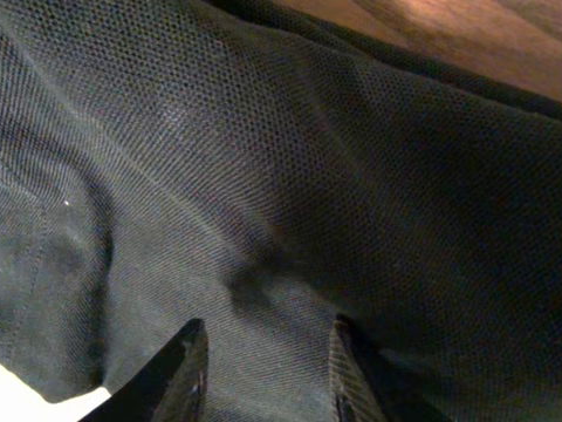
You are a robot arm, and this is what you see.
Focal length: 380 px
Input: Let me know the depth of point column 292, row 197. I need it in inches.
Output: 3.6
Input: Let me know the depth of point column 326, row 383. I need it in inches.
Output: 4.6
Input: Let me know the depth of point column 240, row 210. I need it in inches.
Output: 3.8
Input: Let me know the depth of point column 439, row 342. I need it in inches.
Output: 3.8
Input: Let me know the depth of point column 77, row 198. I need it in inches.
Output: 4.8
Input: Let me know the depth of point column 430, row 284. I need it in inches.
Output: 3.7
